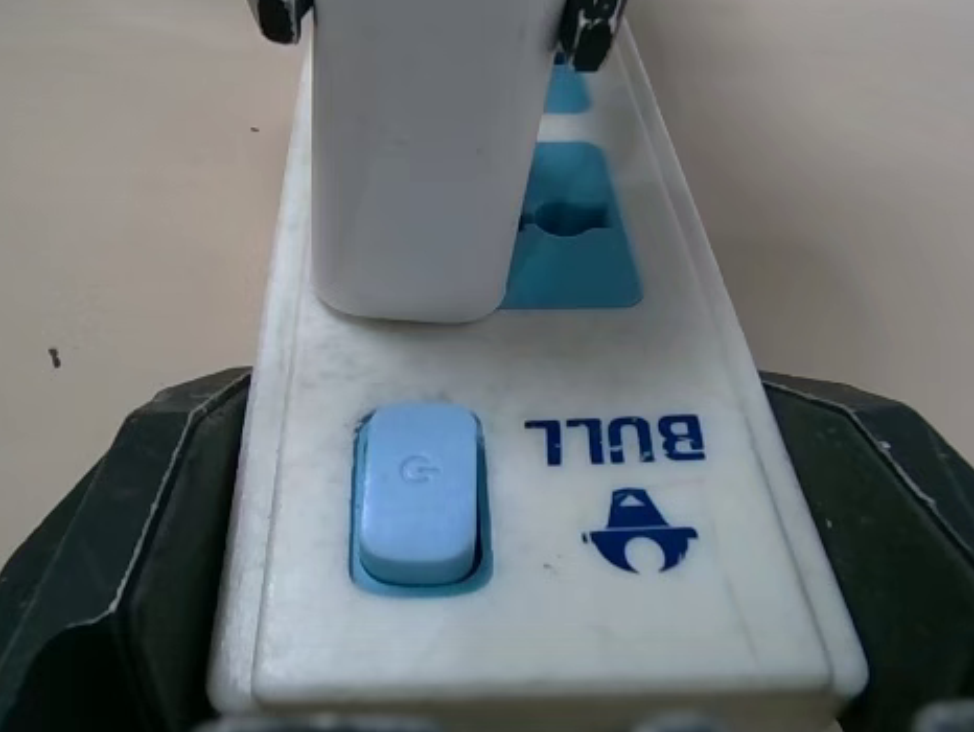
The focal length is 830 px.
Estimate the distance that separates the switch @ column 416, row 496 and the strip @ column 506, row 505. Round it.
=> Close to 1 cm.
What does the switch @ column 416, row 496 measure across? Round it.
=> It measures about 1 cm.
Find the depth of the strip @ column 506, row 505. Round it.
=> The strip @ column 506, row 505 sits about 8 cm away.
